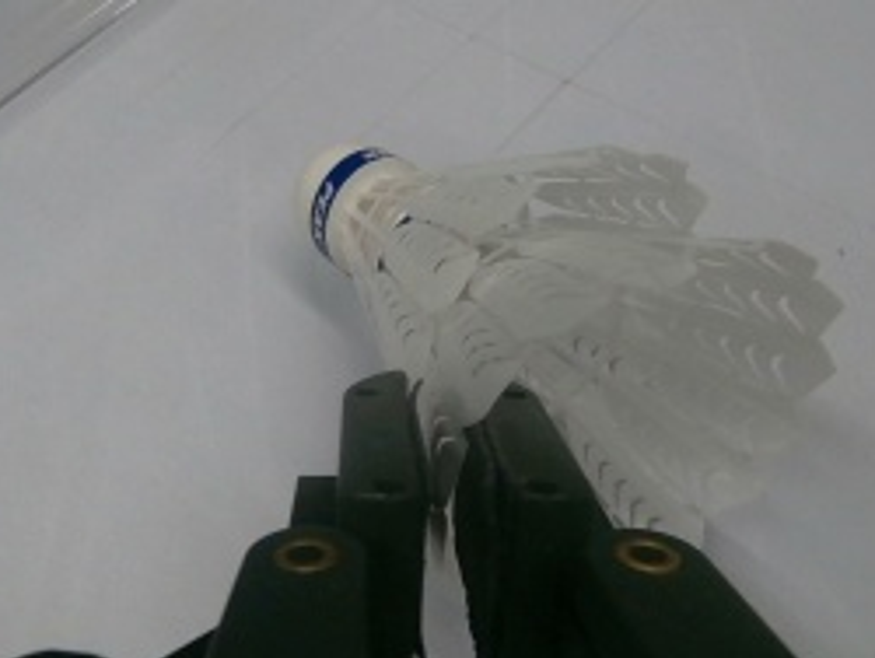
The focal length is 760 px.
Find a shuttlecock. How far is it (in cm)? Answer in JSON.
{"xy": [561, 306], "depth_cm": 11.3}
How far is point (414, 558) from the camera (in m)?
0.078
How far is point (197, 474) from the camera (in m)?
0.156
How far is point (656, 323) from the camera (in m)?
0.125
